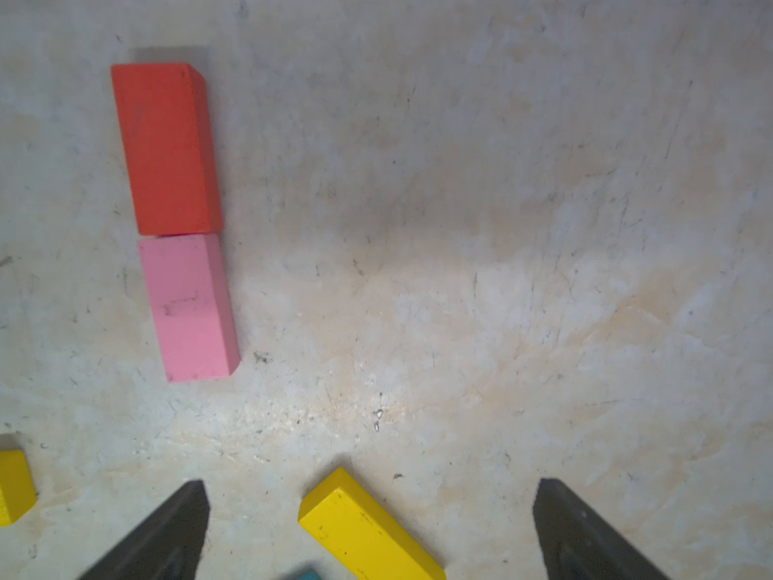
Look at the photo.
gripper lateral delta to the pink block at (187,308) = 0.08m to the left.
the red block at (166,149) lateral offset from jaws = 0.08m to the left.
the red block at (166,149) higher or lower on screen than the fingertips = Higher.
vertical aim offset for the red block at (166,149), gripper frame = 0.07m up.
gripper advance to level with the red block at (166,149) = 0.08m.
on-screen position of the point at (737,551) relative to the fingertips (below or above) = Below.
